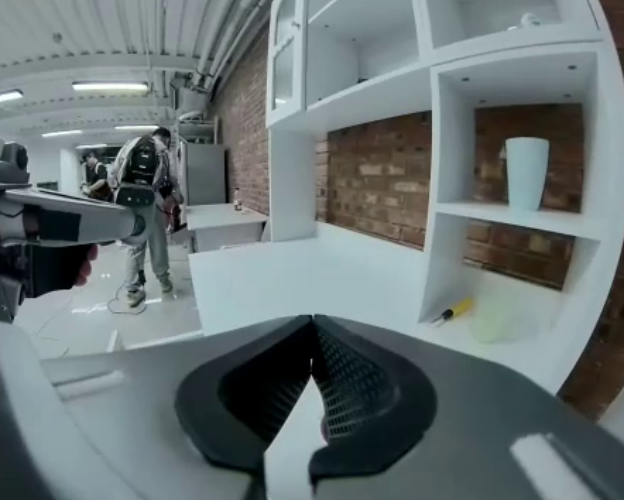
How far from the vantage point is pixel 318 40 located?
0.503 metres

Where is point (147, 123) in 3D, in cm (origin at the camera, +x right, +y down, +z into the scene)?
(-399.2, -286.2, 378.0)

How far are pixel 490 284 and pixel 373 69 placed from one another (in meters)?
0.776

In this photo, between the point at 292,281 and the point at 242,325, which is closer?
the point at 242,325

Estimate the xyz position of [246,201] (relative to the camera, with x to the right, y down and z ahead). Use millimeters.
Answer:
(-714, -515, 2203)

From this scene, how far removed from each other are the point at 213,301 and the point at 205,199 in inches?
100.01

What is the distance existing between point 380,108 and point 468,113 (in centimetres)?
24.8

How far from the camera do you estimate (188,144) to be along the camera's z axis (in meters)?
2.267

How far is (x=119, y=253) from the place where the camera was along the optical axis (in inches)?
108.24

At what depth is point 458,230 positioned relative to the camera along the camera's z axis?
410mm

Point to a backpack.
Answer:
[141,201]

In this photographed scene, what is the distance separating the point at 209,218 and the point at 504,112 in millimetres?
1821

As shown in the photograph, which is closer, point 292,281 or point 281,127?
point 292,281

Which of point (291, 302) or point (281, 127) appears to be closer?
point (291, 302)

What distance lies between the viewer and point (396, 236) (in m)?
0.773

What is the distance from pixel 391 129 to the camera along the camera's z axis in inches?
26.36

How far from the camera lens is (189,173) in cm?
239.5

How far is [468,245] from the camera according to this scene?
1.831 feet
